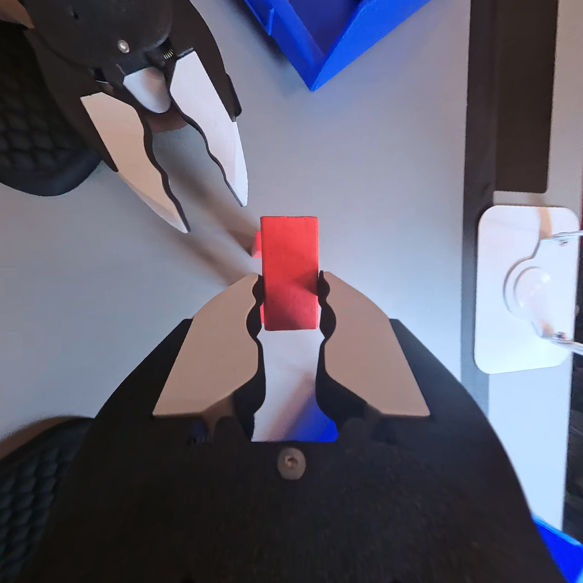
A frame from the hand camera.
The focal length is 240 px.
(1) Which is at a greater distance from the camera, the spot at pixel [478, 156] or the spot at pixel [152, 222]? Use a full sentence.
Solution: Depth comparison of the spot at pixel [478, 156] and the spot at pixel [152, 222]: the farther is the spot at pixel [478, 156].
(2) The spot at pixel [152, 222] and the spot at pixel [386, 421]: distance? Use a full sentence.
Solution: A straight line from the spot at pixel [152, 222] to the spot at pixel [386, 421] would be 26.8cm long.
(3) How far is the spot at pixel [536, 378] located from the spot at pixel [478, 156]? Use a full sentence.
Solution: The estimated distance from the spot at pixel [478, 156] to the spot at pixel [536, 378] is 32.6cm.
(4) Tell me the distance from the viewpoint to the spot at pixel [65, 331]. Use a full sentence.
Solution: The photo places the spot at pixel [65, 331] at a depth of 23.8cm.
(5) how about the spot at pixel [9, 520], is it farther than 50cm from the camera
Reply YES or NO.
Solution: NO
(6) How far does the camera sit from the spot at pixel [386, 421]? Use a full sentence.
Solution: The z-distance from the camera to the spot at pixel [386, 421] is 6.2cm.
(7) Taking the spot at pixel [536, 378] as the closer one, how much farther is the spot at pixel [580, 466]? Use a full sentence.
Solution: Relative to the spot at pixel [536, 378], the spot at pixel [580, 466] is further back by 106.8cm.
(8) How far apart are the spot at pixel [65, 331] and the spot at pixel [580, 466] in real space, point to point? Use a full sentence.
Solution: The vector from the spot at pixel [65, 331] to the spot at pixel [580, 466] has a length of 245.1cm.
